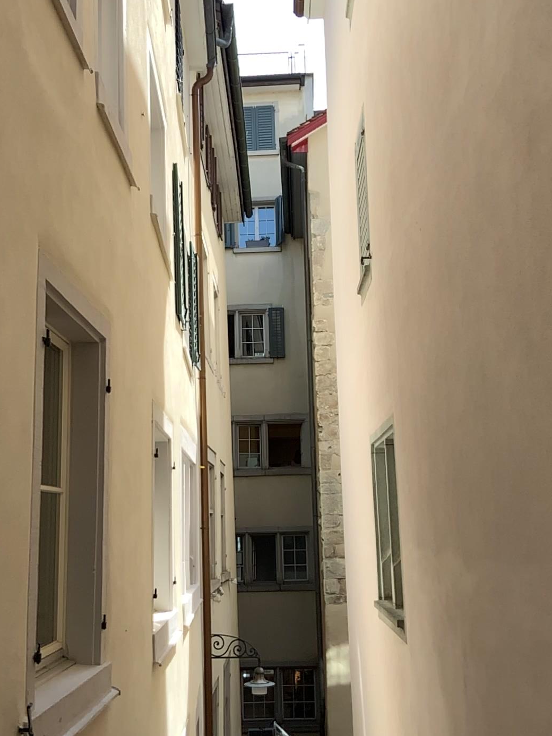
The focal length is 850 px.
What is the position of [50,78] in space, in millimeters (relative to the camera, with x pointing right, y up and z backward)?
(-857, 1100, -3218)

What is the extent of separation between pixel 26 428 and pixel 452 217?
1942mm

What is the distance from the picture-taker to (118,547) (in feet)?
14.4

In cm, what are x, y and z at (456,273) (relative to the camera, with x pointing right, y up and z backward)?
(75, 39, -356)

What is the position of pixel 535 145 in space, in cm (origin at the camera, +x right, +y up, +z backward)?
(74, 64, -245)

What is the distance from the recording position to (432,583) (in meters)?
4.35

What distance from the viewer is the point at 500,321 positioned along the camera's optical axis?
9.55 ft

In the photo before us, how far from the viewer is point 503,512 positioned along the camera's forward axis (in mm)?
2941

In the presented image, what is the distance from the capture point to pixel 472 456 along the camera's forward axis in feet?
11.1

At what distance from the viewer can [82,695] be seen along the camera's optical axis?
3412 millimetres

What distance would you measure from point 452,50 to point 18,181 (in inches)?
72.1

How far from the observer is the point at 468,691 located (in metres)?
3.58

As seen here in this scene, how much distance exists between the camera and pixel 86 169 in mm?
3851

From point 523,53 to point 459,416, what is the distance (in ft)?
5.04

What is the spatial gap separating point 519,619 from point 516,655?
15 cm

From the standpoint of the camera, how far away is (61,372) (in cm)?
401
